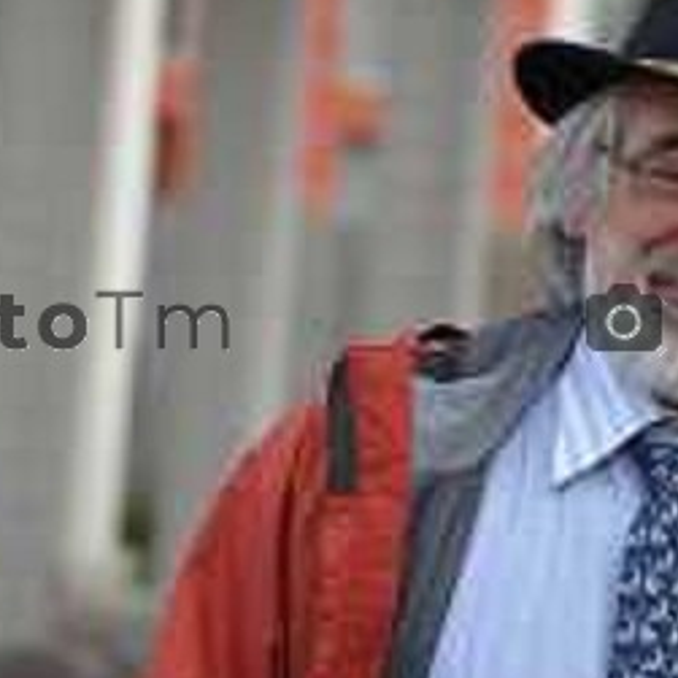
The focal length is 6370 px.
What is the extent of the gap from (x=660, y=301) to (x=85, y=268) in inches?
261

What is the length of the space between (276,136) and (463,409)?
1259cm

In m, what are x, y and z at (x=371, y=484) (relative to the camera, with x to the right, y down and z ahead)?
(0.03, 0.12, 5.15)

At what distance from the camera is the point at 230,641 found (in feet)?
17.0

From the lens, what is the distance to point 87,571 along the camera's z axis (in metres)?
17.6

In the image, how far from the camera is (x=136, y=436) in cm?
1779

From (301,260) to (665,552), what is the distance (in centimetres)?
1479

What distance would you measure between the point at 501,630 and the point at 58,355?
413 centimetres

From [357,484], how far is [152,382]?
6839 mm

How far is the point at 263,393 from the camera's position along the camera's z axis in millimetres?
13923

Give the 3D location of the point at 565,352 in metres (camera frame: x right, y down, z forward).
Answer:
(0.19, 0.01, 5.45)

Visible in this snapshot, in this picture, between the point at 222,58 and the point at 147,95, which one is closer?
the point at 222,58

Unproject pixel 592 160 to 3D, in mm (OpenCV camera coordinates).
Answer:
(220, -154, 5503)

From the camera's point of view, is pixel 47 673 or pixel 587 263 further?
pixel 47 673

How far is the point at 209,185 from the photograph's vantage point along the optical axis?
17475 millimetres

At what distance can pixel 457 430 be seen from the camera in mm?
5274

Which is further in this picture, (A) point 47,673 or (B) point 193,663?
(A) point 47,673

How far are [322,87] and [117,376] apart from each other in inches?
621

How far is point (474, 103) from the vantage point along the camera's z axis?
62.2ft

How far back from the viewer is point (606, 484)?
211 inches

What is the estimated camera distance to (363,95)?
93.6 ft

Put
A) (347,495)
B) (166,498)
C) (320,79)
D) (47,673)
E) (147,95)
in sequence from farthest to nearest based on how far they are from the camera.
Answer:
(320,79) → (147,95) → (166,498) → (47,673) → (347,495)

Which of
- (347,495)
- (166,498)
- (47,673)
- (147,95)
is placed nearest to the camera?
(347,495)
